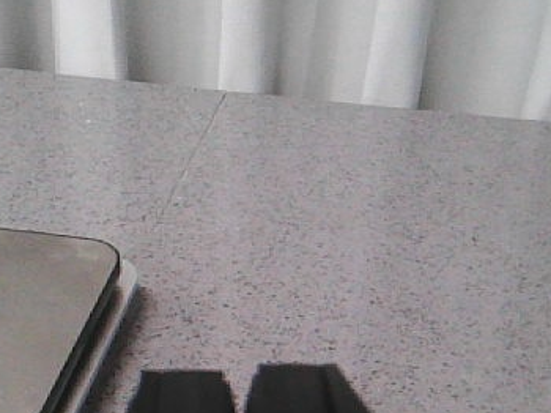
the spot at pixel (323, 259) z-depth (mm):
472
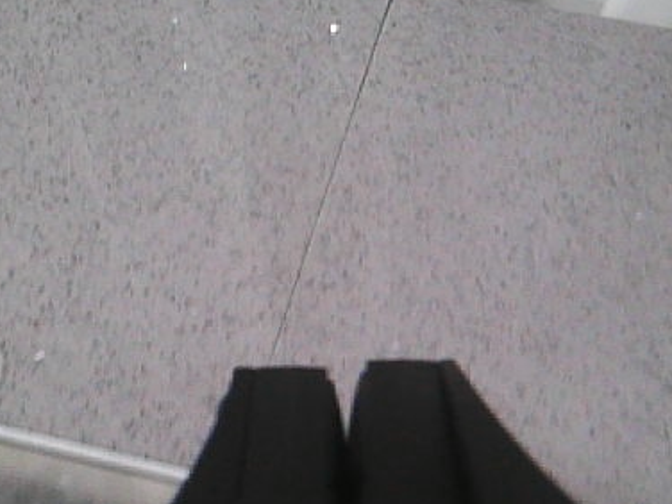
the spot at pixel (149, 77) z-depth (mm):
470
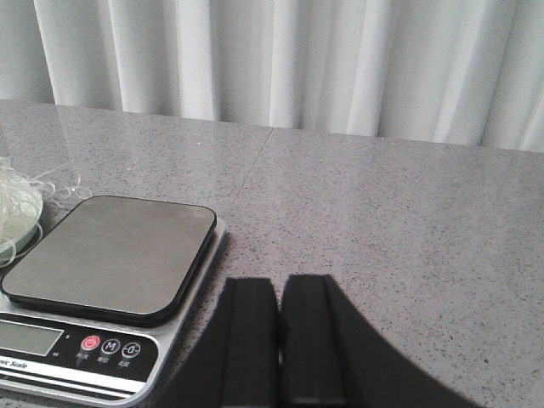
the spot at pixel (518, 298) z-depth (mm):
366
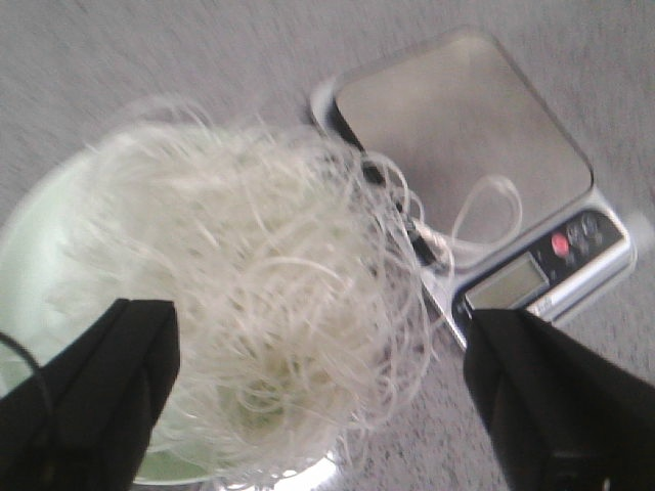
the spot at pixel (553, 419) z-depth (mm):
74
